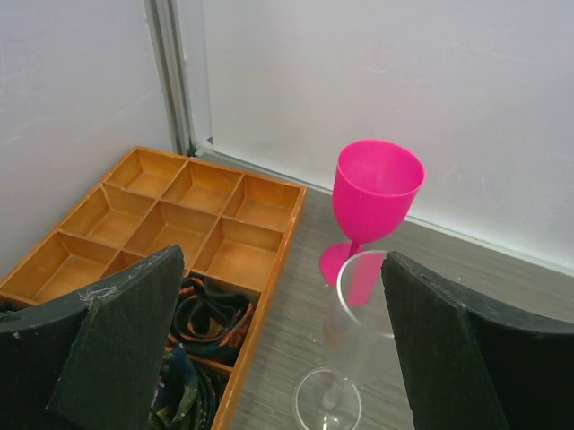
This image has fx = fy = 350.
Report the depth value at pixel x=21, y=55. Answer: About 0.334 m
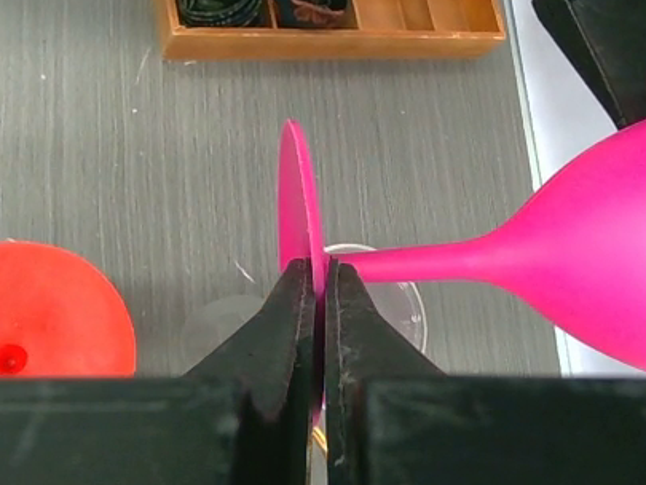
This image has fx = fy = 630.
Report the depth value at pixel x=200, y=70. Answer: About 0.539 m
